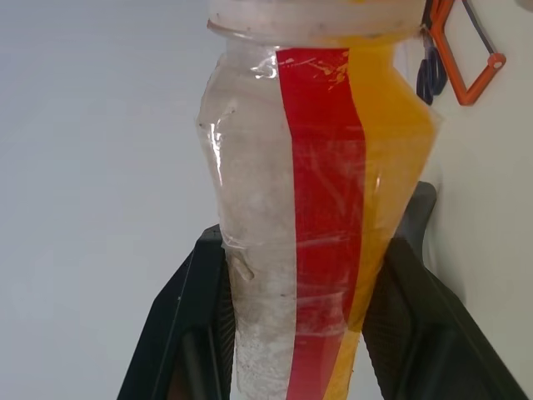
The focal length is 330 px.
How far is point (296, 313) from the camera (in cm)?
7.4
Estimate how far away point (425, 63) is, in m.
0.52
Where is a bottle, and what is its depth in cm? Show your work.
Position in the image: (289, 210)
Edge pixels: (217, 200), (407, 200)
Apparent size = 407 - 217 = 190 px
Actual size ≈ 3.9 cm
Depth = focal length × actual size / apparent size = 330 × 3.9 / 190 = 6.8 cm
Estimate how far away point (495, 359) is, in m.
0.06
